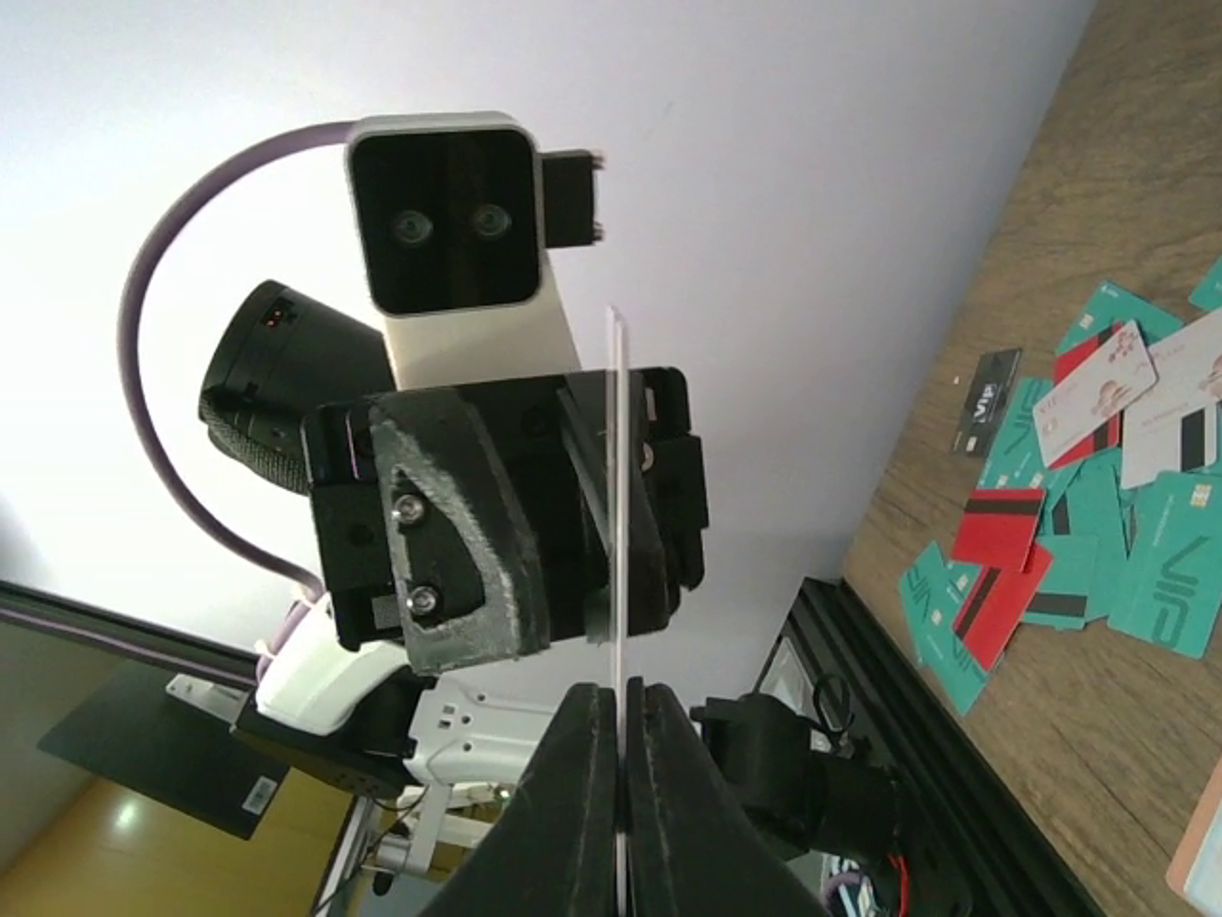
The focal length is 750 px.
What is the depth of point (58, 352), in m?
0.72
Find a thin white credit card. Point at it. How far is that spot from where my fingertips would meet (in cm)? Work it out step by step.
Where the fingertips would meet: pixel (619, 727), depth ≈ 9.5 cm
Thin white credit card: pixel (1110, 381), depth ≈ 44.0 cm
Ahead = object depth - fingertip depth = 44.0 - 9.5 = 34.5 cm
Right of the fingertips ≈ 29.9 cm
Down from the fingertips ≈ -8.1 cm
Straight-line distance = √(ahead² + right² + down²) = √(34.5² + 29.9² + (-8.1)²) = 46.4 cm
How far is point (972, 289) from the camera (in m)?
0.64
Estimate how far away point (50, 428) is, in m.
0.74
